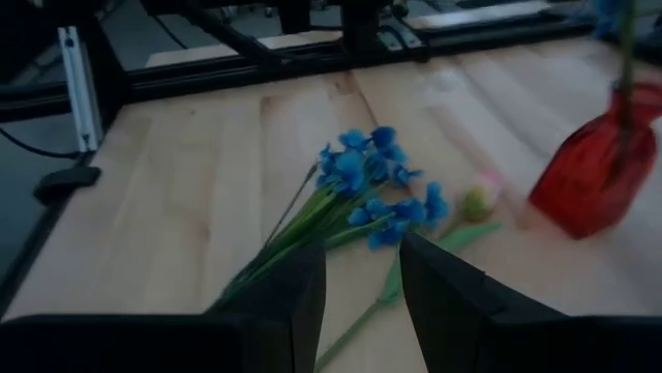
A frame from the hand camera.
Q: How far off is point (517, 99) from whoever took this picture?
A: 0.403 m
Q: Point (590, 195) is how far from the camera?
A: 0.235 m
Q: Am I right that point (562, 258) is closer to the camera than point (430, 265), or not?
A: No
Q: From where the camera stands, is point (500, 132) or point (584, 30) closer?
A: Point (500, 132)
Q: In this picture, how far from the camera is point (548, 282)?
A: 0.234 m
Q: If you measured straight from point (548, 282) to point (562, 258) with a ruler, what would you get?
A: 0.026 m
